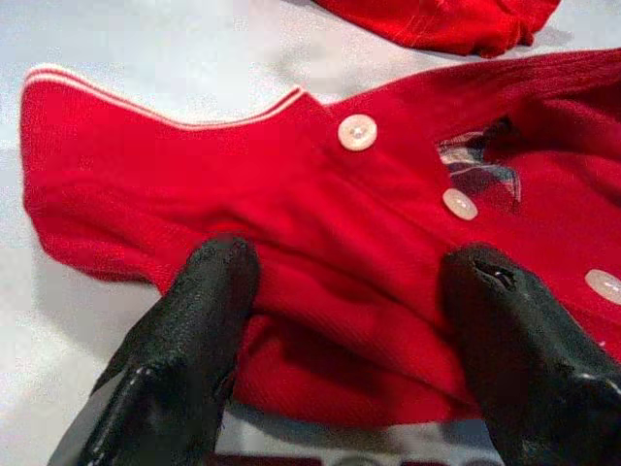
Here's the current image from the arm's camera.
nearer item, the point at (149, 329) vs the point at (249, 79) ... the point at (149, 329)
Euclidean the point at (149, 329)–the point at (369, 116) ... 9 centimeters
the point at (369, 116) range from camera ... 13 centimeters
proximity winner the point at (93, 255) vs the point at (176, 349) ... the point at (176, 349)
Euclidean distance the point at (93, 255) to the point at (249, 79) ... 16 centimeters
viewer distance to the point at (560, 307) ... 7 centimeters
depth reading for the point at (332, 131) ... 13 centimeters
